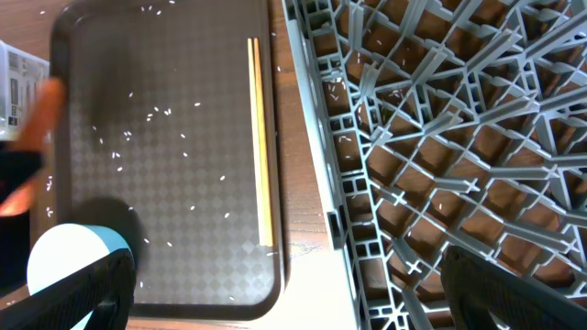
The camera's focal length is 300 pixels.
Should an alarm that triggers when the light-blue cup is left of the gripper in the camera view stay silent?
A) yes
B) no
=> B
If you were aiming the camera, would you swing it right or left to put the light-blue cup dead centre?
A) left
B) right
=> A
